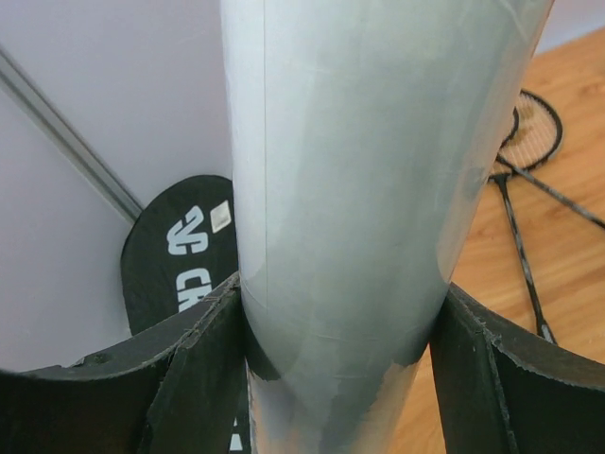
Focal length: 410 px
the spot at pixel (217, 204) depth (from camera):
0.71 metres.
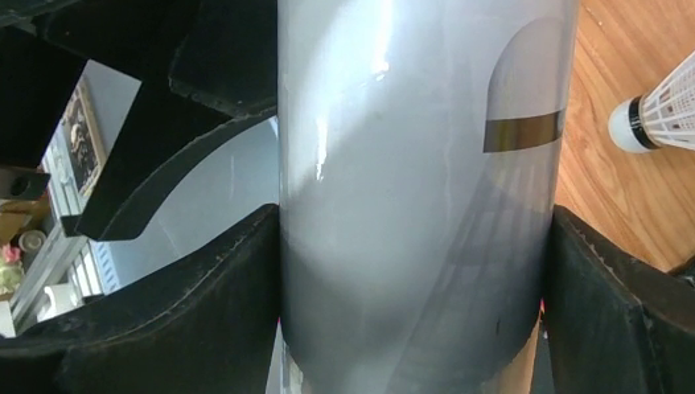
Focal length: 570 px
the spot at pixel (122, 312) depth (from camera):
0.09 metres.
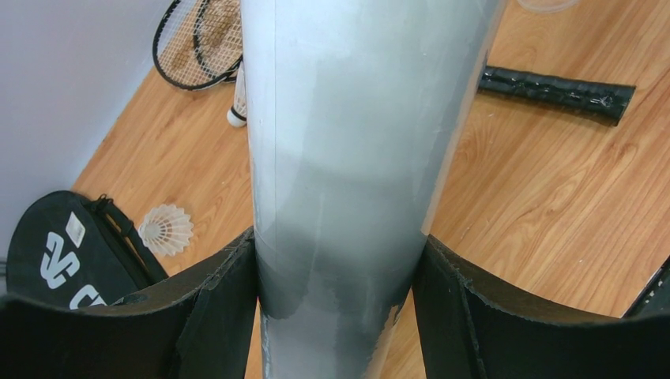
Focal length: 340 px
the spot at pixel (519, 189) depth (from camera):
0.28 metres.
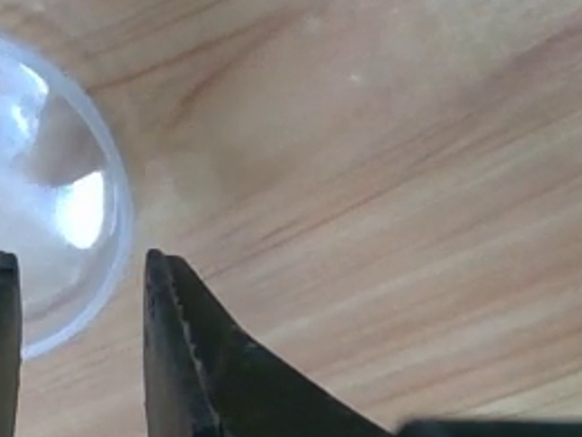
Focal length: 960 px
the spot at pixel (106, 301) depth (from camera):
0.17 metres.
